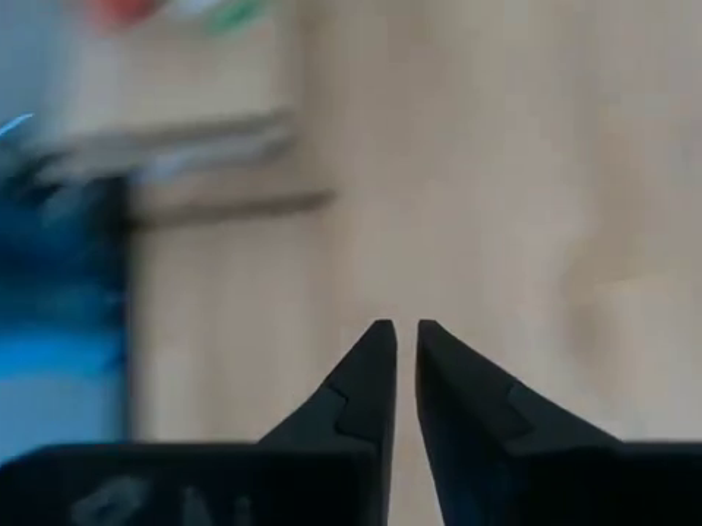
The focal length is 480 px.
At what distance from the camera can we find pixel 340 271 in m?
0.489

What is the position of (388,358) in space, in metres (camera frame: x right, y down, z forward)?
(0.006, 0.016, 0.080)

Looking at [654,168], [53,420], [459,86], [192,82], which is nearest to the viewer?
[192,82]

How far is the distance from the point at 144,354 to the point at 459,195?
0.375 m

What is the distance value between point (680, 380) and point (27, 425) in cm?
156.0

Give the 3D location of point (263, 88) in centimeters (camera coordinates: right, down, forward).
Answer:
(-6.8, -13.8, 37.4)

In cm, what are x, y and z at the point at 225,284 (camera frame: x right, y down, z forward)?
(-13.3, 2.3, 51.1)

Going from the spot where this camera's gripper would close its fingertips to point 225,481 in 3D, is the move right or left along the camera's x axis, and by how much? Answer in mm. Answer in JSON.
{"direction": "left", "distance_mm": 22}

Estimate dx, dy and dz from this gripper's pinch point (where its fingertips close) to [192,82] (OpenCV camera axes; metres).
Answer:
(-0.143, -0.166, 0.280)

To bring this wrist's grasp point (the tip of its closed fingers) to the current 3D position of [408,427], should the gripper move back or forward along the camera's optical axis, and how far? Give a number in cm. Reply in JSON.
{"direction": "forward", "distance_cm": 33.9}

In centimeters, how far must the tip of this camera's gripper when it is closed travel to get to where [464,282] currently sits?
36.9

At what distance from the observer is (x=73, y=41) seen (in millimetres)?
420

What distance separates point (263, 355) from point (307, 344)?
1.87 inches

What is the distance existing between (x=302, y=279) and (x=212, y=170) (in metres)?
0.168

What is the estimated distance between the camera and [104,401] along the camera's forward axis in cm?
51.0

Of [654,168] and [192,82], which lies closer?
[192,82]

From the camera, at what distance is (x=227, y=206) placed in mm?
528

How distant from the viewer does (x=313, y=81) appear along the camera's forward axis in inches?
21.12

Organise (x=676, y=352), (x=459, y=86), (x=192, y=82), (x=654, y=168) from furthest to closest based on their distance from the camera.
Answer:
(x=459, y=86), (x=654, y=168), (x=676, y=352), (x=192, y=82)

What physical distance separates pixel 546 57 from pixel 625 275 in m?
0.240

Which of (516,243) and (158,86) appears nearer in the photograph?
(158,86)

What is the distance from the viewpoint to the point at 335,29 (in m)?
0.543

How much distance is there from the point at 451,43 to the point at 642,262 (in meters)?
0.301

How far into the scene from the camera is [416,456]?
1.451 ft

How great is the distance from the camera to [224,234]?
1.714 ft

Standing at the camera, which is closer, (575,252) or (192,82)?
(192,82)

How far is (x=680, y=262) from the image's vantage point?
43.1cm
